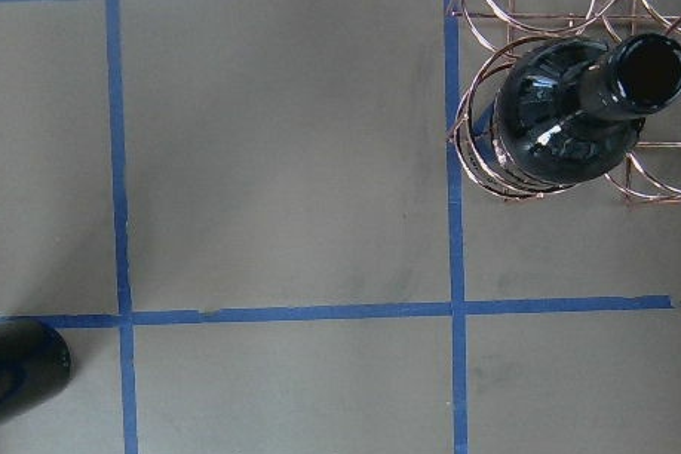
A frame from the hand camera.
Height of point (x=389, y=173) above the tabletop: 0.0 cm
